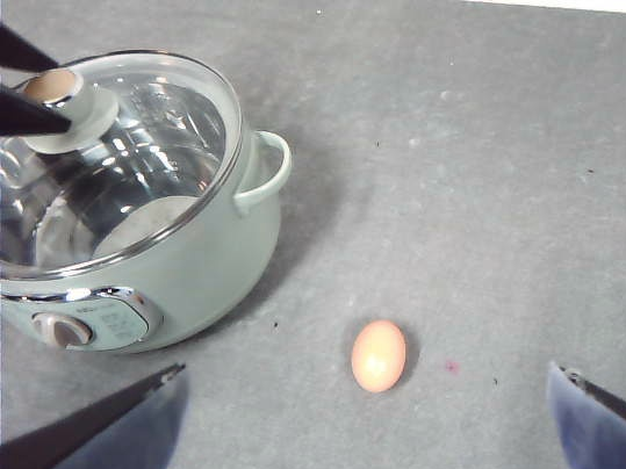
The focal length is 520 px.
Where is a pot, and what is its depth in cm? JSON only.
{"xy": [199, 267], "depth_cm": 39.0}
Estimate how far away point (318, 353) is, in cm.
44.7
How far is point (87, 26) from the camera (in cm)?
74.9
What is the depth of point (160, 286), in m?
0.38
